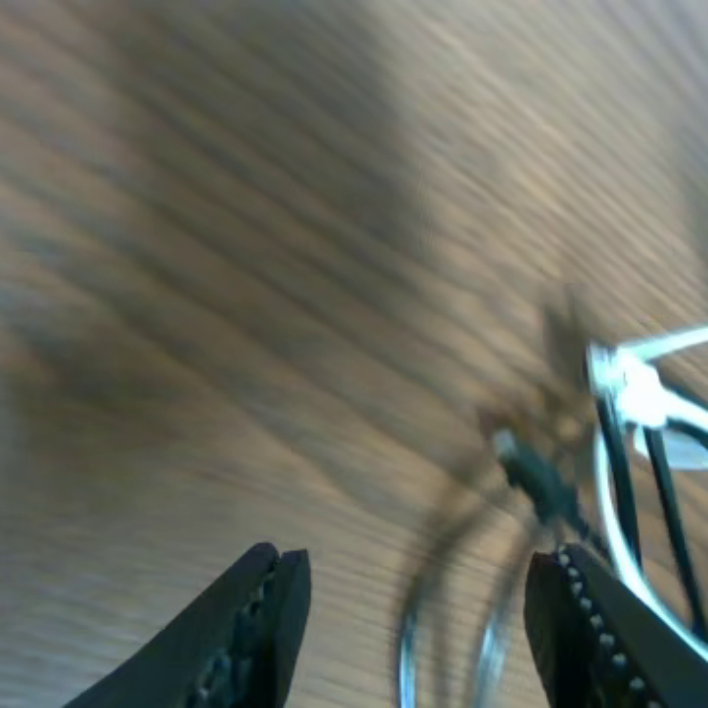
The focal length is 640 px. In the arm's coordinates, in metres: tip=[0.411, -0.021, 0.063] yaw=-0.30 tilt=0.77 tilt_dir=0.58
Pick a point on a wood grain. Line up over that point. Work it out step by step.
Wood grain: pixel (201, 233)
Going straight down, the gripper lands at: (258, 518)
Offset right in the image ≈ -0.017 m
Offset up in the image ≈ 0.069 m
Image right, in the arm's axes = (cos(yaw), sin(yaw)) = (cos(-0.30), sin(-0.30)) = (0.955, -0.296)
Image up, in the arm's axes = (-sin(yaw), cos(yaw)) = (0.296, 0.955)
Move = offset right × image right + offset up × image up = -0.017 × (0.955, -0.296) + 0.069 × (0.296, 0.955) = (0.004, 0.071) m
Target = tip + move = (0.411, -0.021) + (0.004, 0.071) = (0.415, 0.050) m
Distance to move = √(0.004² + 0.071²) = 0.071 m
Lined up already (within 0.02 m)? 0.071 ≥ 0.02, so no
